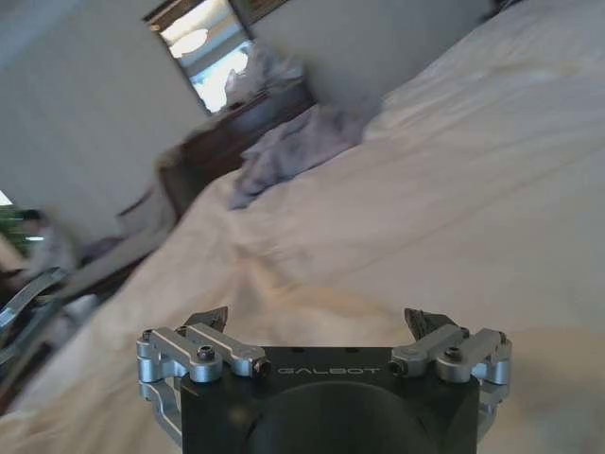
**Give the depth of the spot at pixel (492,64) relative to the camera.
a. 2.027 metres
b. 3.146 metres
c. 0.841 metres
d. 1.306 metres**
c.

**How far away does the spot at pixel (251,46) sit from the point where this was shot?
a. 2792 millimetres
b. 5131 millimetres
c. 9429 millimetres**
a.

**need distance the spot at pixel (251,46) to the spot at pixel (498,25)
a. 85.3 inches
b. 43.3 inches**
a.

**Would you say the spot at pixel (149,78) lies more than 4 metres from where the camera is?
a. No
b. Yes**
a.

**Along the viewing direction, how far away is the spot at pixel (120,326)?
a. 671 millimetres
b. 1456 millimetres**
a.

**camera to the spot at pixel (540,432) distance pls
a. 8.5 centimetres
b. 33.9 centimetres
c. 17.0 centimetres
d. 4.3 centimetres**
c.

